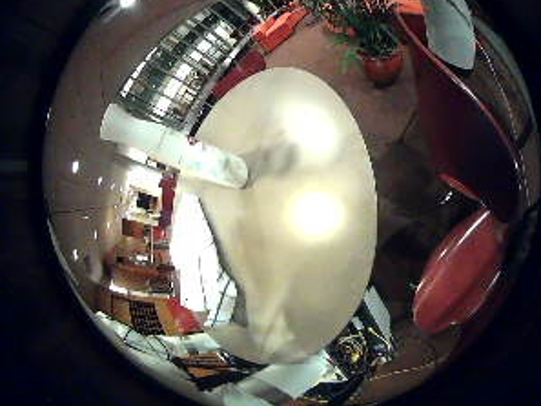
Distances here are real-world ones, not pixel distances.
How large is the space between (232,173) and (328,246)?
0.612 ft

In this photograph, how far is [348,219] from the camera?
13.2cm

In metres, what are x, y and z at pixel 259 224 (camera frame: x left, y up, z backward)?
(0.018, -0.035, -0.225)

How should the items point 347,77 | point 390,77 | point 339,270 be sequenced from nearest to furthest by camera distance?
point 339,270
point 390,77
point 347,77

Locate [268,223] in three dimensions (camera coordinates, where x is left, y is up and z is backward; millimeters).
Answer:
(3, -31, -212)

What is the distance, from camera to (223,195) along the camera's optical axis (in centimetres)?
32.1

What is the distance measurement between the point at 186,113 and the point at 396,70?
511.8 centimetres

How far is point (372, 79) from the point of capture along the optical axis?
1.838ft

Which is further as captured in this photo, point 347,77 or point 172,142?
point 347,77

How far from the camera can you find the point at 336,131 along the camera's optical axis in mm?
146

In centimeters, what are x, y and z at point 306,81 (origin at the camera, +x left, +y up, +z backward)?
(-6.3, 23.0, -18.7)

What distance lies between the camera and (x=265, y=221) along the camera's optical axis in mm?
218

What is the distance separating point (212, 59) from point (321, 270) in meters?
5.94

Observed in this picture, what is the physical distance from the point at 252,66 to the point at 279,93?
64.7cm

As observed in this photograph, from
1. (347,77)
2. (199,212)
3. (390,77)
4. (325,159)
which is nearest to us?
(325,159)

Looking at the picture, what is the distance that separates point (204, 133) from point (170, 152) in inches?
19.68

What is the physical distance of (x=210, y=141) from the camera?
0.48 metres

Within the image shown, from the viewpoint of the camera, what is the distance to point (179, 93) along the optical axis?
3.18m

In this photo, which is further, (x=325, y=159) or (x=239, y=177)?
(x=239, y=177)

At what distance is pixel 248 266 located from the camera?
0.767 feet

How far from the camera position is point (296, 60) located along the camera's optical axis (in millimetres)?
1356

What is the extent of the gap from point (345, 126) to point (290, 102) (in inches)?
5.22

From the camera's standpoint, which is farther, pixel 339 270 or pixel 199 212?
pixel 199 212
